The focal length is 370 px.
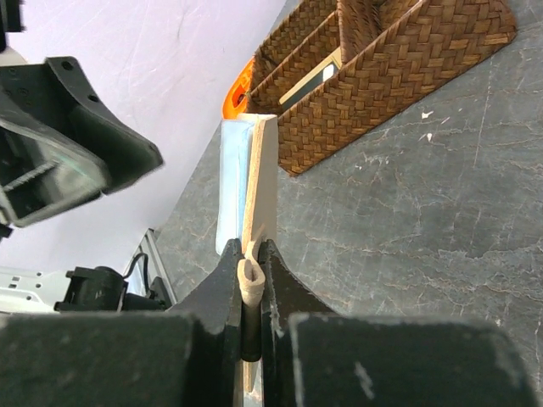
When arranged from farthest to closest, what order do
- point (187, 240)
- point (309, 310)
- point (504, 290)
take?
point (187, 240), point (504, 290), point (309, 310)

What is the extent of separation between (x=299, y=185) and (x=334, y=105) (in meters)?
0.113

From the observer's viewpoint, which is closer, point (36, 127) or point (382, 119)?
point (36, 127)

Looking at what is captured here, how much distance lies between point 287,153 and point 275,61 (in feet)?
0.595

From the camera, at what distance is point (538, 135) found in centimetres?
24.6

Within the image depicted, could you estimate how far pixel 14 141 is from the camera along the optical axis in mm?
205

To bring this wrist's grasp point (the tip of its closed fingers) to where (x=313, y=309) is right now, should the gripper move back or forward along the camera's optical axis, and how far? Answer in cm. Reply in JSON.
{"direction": "back", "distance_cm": 7.1}

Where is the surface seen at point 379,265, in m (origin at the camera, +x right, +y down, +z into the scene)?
(0.087, 0.051, 0.301)

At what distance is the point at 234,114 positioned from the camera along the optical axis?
63.6cm

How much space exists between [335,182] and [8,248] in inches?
27.60

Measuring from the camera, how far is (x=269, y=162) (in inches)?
4.99

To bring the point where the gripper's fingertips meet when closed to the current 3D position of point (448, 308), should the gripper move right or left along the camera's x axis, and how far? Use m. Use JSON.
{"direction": "right", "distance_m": 0.124}

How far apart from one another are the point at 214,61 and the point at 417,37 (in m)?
0.578

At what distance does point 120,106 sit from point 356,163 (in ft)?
1.811

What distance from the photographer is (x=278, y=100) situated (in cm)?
46.5

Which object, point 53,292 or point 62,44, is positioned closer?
point 53,292

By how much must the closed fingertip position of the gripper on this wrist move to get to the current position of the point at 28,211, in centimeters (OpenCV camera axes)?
(-13.5, -1.3, 5.8)

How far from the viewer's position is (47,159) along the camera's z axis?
0.197 metres

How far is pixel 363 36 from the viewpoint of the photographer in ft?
1.222

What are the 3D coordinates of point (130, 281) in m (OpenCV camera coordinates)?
(-0.302, 0.166, 0.770)

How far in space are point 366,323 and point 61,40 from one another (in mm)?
804

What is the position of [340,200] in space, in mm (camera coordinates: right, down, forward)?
(69, -3, 370)

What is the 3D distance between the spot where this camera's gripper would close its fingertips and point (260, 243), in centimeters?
1.9

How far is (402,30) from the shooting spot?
285 millimetres

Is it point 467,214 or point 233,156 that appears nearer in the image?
point 233,156

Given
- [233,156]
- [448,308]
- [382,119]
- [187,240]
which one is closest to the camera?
[233,156]

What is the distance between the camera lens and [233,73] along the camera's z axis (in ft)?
2.657
